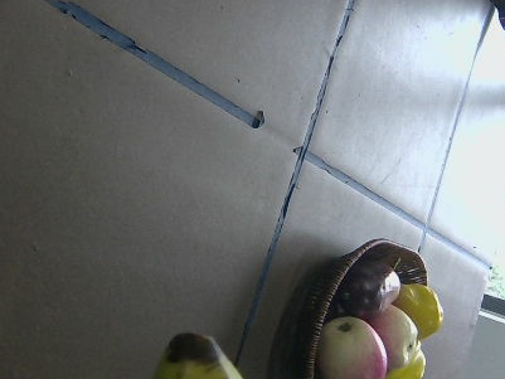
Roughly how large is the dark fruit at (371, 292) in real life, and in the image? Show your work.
True span ≈ 6.1 cm
Edge pixels: (349, 270), (386, 307)
Span in pixels = √((386 - 349)² + (307 - 270)²) = 52 px
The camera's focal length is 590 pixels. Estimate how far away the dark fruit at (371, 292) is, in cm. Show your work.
Depth = focal length · true span / span in pixels = 590 · 6.1 / 52 = 69.2 cm
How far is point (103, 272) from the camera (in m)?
0.461
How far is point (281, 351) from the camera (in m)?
0.662
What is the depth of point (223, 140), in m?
0.542
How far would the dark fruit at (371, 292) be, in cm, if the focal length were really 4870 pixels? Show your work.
Depth = focal length · true span / span in pixels = 4870 · 6.1 / 52 = 571.3 cm
